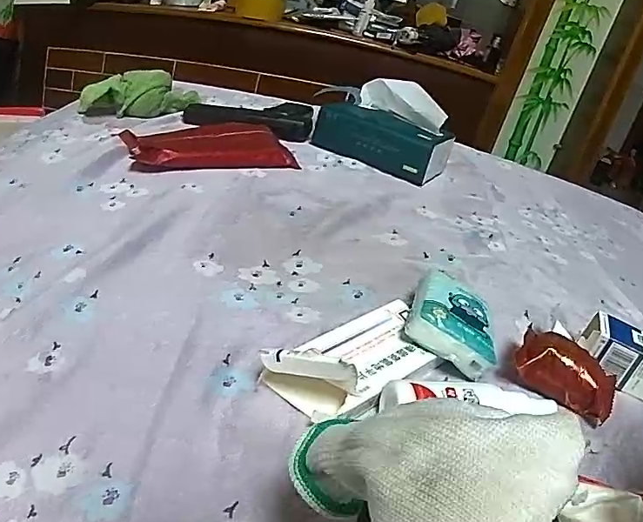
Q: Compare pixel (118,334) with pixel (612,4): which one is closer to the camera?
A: pixel (118,334)
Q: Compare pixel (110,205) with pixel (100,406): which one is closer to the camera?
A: pixel (100,406)
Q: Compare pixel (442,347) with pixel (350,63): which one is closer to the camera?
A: pixel (442,347)
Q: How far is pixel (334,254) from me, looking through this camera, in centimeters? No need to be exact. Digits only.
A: 40
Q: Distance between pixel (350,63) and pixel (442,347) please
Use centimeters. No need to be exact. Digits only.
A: 93
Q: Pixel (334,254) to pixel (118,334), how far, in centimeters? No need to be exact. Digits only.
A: 18
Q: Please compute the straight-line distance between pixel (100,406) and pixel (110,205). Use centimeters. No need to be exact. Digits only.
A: 21
